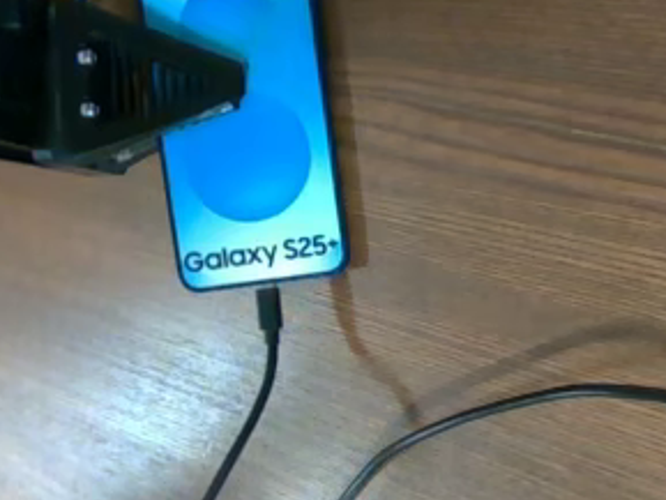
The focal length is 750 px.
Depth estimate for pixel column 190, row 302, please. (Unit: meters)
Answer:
0.397
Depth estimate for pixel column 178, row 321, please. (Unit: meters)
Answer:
0.404
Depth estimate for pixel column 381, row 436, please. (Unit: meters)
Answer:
0.328
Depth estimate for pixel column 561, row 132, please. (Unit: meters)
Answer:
0.273
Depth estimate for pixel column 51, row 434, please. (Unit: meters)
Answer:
0.481
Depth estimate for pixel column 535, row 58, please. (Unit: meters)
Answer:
0.278
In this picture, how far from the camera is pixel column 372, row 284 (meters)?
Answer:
0.327
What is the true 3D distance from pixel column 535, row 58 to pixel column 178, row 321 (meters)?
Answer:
0.229
